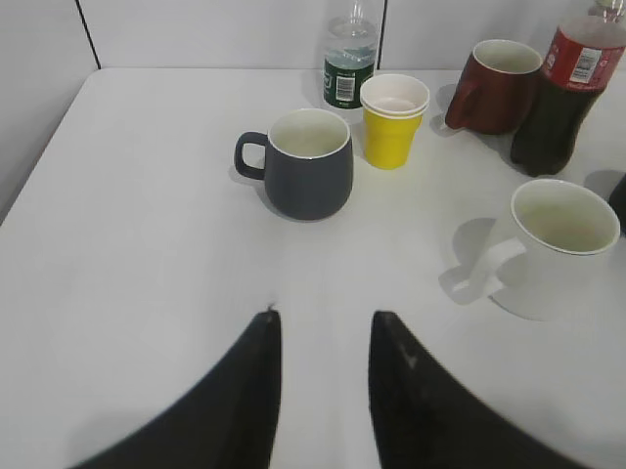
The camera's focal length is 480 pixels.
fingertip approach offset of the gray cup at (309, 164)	31.3 cm.
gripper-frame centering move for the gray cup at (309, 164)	0.8 cm left; 3.2 cm down.
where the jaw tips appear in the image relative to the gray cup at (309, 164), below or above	Below.
